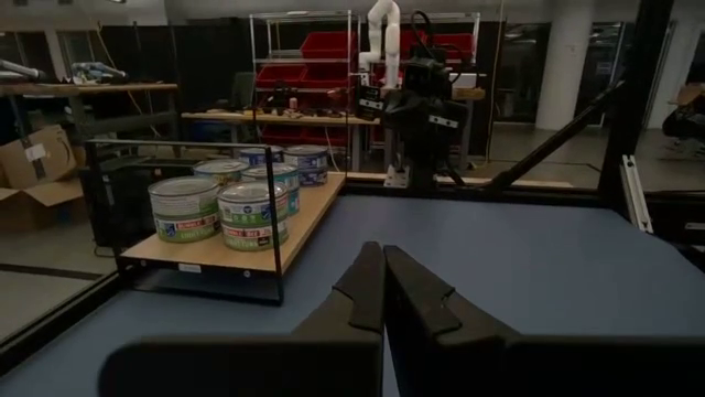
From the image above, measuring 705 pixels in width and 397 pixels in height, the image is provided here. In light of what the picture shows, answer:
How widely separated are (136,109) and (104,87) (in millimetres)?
742

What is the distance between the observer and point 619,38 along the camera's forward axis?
4.309m

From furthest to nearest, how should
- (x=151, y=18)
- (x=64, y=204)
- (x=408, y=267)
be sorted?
(x=151, y=18) > (x=64, y=204) > (x=408, y=267)

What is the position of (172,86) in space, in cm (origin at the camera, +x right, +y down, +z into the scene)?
(-191.8, -121.8, 373.1)

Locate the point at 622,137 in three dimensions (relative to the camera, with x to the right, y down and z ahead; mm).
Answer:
(494, -120, 651)

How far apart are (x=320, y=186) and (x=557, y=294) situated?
1.373ft

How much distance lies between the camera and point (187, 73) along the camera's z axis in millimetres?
4133

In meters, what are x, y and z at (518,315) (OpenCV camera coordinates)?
(0.174, 0.121, 0.378)

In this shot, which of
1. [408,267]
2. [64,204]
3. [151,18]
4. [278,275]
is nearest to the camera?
[408,267]

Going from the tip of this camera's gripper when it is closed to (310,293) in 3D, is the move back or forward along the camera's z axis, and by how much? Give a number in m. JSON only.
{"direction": "forward", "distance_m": 0.307}

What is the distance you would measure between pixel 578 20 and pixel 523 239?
195.62 inches

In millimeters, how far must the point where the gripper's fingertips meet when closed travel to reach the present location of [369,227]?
488

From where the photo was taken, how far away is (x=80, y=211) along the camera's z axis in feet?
8.877

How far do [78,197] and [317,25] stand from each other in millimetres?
2868

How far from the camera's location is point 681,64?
13.856 ft

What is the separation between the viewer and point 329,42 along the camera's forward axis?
3.559 meters

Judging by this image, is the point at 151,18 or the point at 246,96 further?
the point at 151,18

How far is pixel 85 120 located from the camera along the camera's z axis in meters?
2.969

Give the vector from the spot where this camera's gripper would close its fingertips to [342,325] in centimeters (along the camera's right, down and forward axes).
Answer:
(-1.2, 0.2, -4.9)

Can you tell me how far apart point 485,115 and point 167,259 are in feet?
13.192

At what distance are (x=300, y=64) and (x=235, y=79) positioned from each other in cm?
66.8

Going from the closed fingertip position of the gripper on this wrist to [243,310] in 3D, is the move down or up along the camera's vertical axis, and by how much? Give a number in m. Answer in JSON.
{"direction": "down", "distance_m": 0.098}

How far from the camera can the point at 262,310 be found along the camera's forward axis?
0.387 metres

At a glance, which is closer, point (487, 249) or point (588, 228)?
point (487, 249)

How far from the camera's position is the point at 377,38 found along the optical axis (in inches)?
109.59

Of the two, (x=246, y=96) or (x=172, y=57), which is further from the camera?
(x=172, y=57)

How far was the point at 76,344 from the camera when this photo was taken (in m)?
0.334
